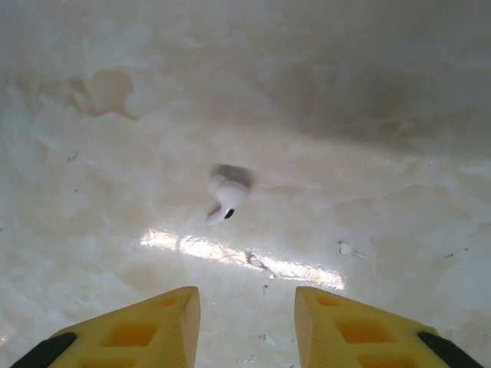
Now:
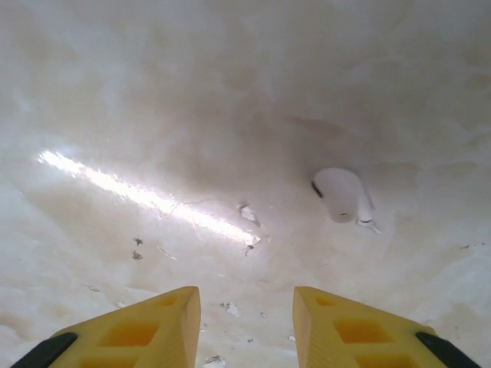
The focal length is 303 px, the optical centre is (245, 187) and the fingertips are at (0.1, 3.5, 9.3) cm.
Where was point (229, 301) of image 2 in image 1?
[264, 333]
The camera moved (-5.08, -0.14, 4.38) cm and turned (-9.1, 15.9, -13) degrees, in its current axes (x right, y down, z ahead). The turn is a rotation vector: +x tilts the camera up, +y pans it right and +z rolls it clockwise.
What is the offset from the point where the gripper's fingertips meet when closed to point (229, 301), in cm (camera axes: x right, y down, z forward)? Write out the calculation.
Same point in image 1: (264, 333)
Lens distortion: small
Corrected for the turn = (264, 333) rotated by (9.1, -15.9, 13) degrees = (153, 273)
Disparity in x = 153 − 229 = -76 px
Pixels from centre = 153 − 245 = -92 px
Depth = (focal length × move right − pixels from centre × move ahead) / disparity = (303 × (-5.08) − (-92) × 4.38) / (-76) = (-1539.24 − (-402.96)) / (-76) = -1136.28 / (-76) = 15.0 cm
Right of the camera = (x − centre x) × depth / focal length = (229 − 245) × 15.0 / 303 = -0.8 cm
Down from the camera = (y − centre y) × depth / focal length = (301 − 187) × 15.0 / 303 = 5.6 cm
Offset = (right, down, depth) − fingertips = (-0.8, 5.6, 15.0) − (0.1, 3.5, 9.3) = (-0.9, 2.1, 5.7) cm
Would the fingertips close on that exact spot? no
